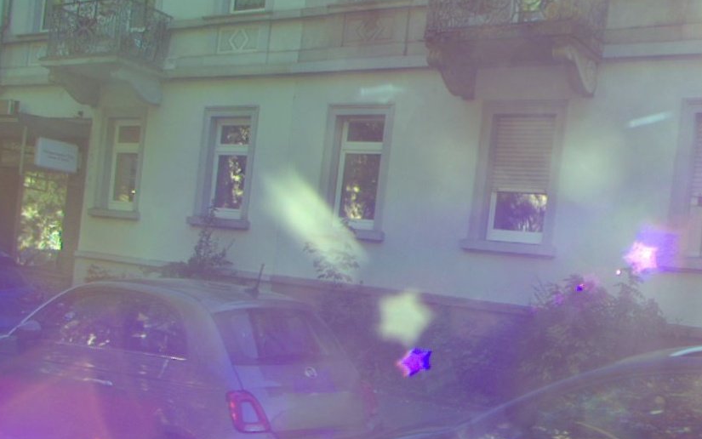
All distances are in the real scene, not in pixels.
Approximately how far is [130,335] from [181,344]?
17.7 inches

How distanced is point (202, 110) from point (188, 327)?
34.9ft

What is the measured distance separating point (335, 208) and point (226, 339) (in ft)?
27.4

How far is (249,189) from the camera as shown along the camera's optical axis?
14.7m

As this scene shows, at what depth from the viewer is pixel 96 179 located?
17.5m

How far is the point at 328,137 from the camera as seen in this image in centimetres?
1375

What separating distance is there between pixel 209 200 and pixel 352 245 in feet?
11.7

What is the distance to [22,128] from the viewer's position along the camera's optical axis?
1767cm

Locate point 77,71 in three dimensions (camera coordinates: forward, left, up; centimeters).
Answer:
(1706, 491, 252)

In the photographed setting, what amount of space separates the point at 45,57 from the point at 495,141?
36.5 feet

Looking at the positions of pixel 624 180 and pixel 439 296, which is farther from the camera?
pixel 439 296

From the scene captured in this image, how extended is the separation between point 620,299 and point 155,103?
975 cm

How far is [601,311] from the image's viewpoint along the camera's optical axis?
363 inches

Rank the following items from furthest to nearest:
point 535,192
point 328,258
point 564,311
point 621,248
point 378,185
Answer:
point 378,185 > point 328,258 > point 535,192 > point 621,248 > point 564,311

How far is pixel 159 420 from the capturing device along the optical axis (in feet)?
17.5

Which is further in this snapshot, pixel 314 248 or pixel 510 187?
pixel 314 248

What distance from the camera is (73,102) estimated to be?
18364mm

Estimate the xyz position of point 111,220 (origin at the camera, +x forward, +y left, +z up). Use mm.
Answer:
(17143, 4456, -97)

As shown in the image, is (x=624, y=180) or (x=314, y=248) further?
(x=314, y=248)

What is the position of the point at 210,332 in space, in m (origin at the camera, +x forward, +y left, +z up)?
(5.39, 0.85, -0.68)

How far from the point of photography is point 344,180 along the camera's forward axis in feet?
45.2

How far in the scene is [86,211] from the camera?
17.7 meters

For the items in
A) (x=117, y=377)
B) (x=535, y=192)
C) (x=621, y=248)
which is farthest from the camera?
(x=535, y=192)
